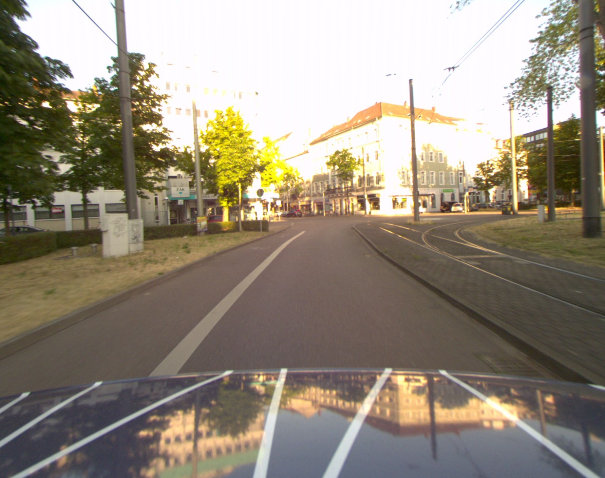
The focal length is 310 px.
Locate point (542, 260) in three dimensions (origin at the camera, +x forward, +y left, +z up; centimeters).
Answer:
(864, -629, -52)

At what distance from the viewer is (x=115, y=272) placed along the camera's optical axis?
7.94 meters

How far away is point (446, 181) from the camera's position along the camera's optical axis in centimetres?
6219

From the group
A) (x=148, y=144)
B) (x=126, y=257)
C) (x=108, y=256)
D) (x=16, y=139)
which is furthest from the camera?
(x=148, y=144)

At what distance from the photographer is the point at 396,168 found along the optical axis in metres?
54.8

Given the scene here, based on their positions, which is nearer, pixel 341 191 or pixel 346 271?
pixel 346 271

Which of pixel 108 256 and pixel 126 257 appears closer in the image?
pixel 108 256

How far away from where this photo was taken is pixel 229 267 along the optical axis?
9218 millimetres

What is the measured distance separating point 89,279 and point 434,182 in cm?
6247

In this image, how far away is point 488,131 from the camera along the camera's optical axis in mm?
67844

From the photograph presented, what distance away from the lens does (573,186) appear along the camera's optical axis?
4069 centimetres

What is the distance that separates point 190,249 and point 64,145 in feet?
18.3

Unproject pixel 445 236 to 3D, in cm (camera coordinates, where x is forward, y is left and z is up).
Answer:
(1540, -683, 17)

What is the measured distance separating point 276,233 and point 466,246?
42.5 ft

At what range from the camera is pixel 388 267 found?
9.06 metres

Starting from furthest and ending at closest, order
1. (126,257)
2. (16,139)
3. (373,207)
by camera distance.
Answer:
(373,207) → (126,257) → (16,139)

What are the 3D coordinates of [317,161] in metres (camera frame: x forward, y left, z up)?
(71.17, -3.24, 18.20)

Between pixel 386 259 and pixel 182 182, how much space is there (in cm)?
3107

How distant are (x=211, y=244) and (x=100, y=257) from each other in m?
4.47

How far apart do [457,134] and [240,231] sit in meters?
59.7

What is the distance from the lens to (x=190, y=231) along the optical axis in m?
18.4

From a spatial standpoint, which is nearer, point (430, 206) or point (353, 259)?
point (353, 259)

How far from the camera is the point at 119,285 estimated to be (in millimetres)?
6636
